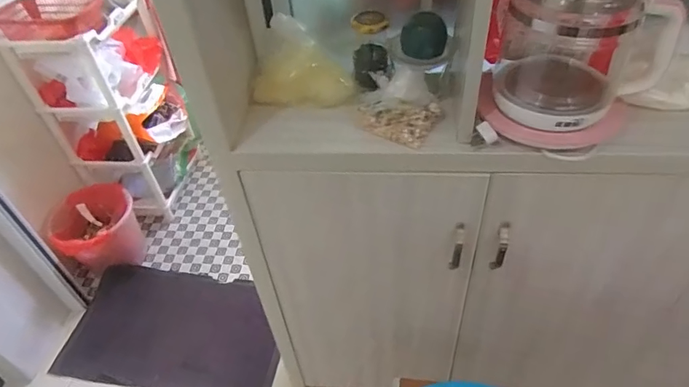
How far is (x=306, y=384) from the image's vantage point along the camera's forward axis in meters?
1.255

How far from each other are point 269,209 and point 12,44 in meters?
1.099

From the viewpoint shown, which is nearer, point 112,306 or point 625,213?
point 625,213

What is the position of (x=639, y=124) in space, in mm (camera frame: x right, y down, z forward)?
(428, -101, 683)

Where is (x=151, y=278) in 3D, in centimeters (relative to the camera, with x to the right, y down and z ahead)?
(-65.8, 29.0, 160.5)

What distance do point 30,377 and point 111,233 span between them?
0.470m

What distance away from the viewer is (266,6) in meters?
0.781

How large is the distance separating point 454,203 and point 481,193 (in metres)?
0.046

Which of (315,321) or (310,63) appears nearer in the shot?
(310,63)

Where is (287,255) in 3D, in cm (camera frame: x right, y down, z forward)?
(-10.7, 11.7, 88.0)

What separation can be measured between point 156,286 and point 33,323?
363 millimetres

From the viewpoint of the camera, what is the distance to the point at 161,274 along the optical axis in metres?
1.614

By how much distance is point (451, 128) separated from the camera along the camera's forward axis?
0.714 metres

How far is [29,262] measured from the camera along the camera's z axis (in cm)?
144.6

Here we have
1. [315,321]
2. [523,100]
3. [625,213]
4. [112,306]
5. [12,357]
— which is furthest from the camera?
[112,306]

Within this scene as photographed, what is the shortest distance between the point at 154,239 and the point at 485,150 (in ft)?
4.689

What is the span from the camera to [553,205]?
28.81 inches

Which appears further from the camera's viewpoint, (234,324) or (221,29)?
(234,324)

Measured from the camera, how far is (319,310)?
3.301 ft

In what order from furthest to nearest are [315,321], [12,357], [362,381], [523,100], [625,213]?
[12,357], [362,381], [315,321], [625,213], [523,100]

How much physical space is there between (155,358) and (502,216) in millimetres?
1221

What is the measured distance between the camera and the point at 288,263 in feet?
2.947

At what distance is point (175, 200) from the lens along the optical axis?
73.27 inches
